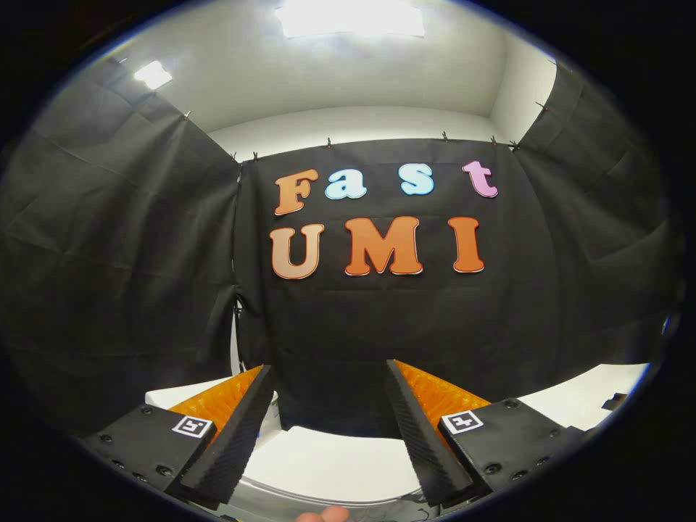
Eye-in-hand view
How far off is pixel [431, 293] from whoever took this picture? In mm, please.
about 1110mm

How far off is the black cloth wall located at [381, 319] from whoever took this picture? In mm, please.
about 1118mm

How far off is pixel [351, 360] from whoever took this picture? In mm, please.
about 1116mm

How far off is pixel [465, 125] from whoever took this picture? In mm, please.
about 1963mm

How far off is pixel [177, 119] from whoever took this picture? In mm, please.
about 891mm

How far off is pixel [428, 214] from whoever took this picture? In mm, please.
about 1205mm

